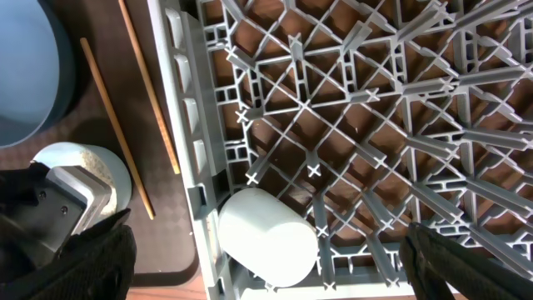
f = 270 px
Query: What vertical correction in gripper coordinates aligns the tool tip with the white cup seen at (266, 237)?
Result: Move 8.2 centimeters down.
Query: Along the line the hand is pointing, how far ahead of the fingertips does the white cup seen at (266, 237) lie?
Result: 9.4 centimeters from the fingertips.
